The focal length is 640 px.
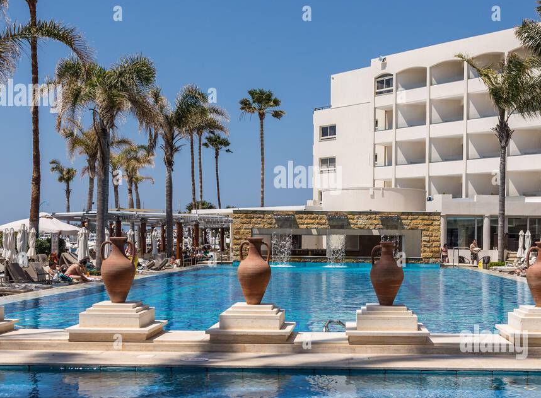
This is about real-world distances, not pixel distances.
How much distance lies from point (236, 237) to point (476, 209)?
15.7 m

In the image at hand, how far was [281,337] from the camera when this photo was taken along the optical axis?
372 inches

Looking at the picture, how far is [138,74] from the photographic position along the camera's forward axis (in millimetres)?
26659

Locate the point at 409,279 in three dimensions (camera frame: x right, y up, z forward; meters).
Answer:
(5.90, -3.43, 27.02)

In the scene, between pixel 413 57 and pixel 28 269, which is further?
pixel 413 57

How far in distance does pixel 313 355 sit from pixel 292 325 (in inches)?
43.0

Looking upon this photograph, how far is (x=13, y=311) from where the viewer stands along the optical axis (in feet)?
51.5

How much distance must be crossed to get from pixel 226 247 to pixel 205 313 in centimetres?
3920

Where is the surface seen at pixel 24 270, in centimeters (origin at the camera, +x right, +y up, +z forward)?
(-789, -230, 2123)

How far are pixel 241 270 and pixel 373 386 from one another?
2.84 metres

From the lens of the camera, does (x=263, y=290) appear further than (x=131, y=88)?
No

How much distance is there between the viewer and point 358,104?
55950mm

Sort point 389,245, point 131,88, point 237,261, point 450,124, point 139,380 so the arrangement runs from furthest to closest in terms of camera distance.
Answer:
point 450,124 → point 237,261 → point 131,88 → point 389,245 → point 139,380

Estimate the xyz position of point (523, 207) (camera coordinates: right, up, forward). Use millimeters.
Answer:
(16337, -527, 40837)

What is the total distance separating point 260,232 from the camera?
124 ft

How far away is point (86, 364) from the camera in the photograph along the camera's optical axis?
8627mm

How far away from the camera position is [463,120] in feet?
161

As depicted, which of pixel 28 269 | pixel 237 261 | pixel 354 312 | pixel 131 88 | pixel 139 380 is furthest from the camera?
pixel 237 261

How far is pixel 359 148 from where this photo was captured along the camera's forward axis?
2187 inches

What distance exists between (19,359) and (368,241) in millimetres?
35331

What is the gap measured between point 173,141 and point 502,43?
2639 cm

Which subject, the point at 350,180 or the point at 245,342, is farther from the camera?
the point at 350,180

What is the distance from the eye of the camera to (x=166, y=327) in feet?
43.2
